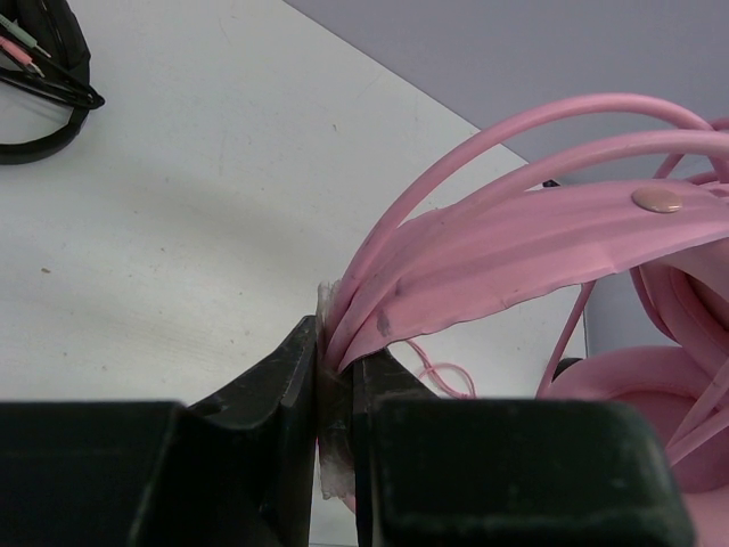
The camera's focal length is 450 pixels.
### Depth to the spot at [671, 97], please.
(A) 72cm
(B) 155cm
A

### The spot at [370, 70] and the spot at [172, 349]: which is further from the camera?
(A) the spot at [172, 349]
(B) the spot at [370, 70]
B

### How far is the spot at [500, 409] from me, looking through this camera?
(A) 3cm
(B) 2cm
A

### Is the spot at [276, 34] more distant from the camera than 88cm?
(A) No
(B) Yes
A

### What distance separates the spot at [382, 177] from the camera?
(A) 217cm
(B) 121cm
(C) 67cm
(D) 38cm
C

